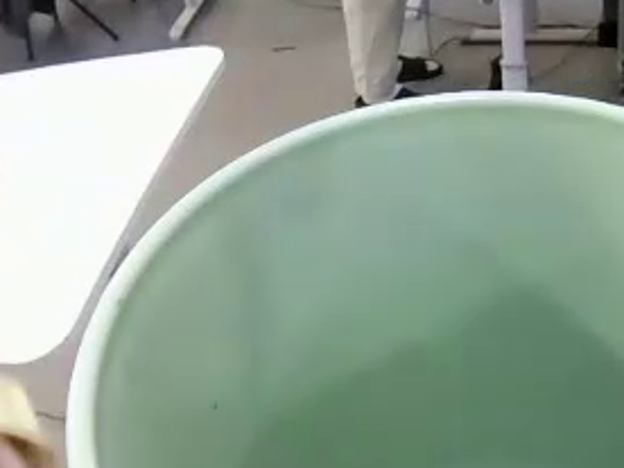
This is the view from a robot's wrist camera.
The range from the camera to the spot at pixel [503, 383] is 0.5 ft.
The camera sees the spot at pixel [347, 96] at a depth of 8.9 ft.
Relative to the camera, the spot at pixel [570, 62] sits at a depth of 8.5 ft.
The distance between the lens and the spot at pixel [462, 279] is 0.5 ft.
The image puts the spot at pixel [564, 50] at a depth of 8.8 ft.
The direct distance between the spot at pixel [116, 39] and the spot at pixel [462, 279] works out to 11.7 ft.
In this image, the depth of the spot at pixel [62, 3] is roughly 13.0 ft.
